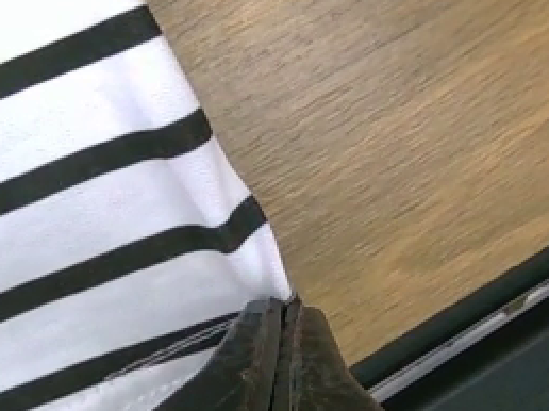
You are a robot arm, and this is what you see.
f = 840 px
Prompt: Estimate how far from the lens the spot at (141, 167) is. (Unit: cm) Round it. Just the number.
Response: 16

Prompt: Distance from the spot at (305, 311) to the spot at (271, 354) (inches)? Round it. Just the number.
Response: 1

